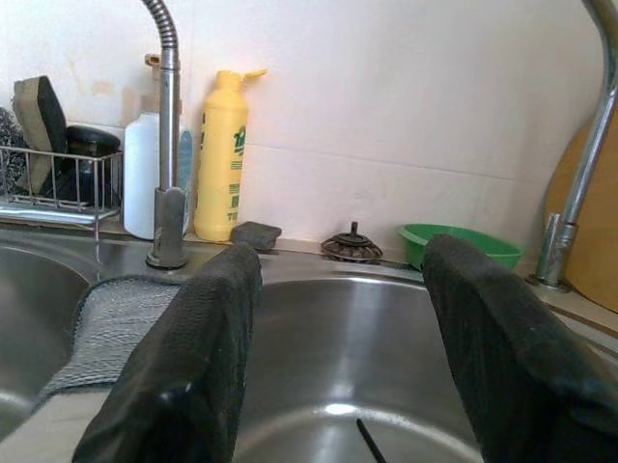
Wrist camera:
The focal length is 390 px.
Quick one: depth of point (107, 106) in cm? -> 45.4
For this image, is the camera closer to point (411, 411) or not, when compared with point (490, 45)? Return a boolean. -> True
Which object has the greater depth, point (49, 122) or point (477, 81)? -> point (477, 81)
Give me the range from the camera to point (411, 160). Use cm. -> 50.9
